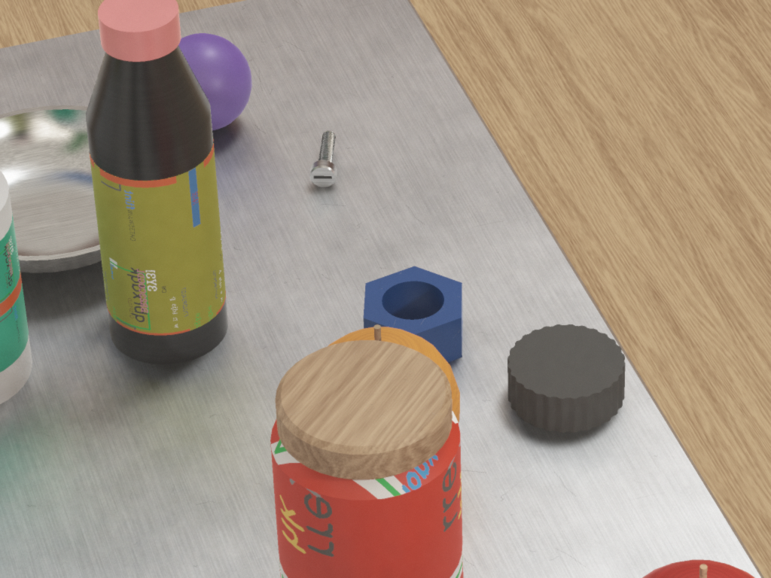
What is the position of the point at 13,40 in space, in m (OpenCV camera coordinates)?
(-0.347, -0.233, 2.781)

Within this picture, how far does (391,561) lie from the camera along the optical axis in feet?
3.332

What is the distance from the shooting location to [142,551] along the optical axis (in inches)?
43.09

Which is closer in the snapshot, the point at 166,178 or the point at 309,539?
the point at 309,539

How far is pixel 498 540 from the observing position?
109.3 cm

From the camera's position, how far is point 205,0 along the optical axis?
2.825 meters

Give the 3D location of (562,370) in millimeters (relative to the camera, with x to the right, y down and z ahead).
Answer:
(68, 31, 1142)

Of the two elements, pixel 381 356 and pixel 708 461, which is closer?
pixel 381 356

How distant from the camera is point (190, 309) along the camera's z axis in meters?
1.166

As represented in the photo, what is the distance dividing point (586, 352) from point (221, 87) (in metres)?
0.226

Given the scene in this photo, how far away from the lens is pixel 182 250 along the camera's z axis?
114.8 centimetres

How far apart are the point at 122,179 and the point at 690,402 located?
126.6cm

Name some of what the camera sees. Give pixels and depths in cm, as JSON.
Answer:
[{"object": "bolt", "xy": [324, 164], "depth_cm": 126.4}, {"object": "nut", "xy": [419, 308], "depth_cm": 119.2}]

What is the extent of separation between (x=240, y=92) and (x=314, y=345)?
151mm

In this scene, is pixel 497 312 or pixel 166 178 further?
pixel 497 312

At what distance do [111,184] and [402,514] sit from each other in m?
0.204

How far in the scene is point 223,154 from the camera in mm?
1292

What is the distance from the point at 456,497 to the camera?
40.38 inches
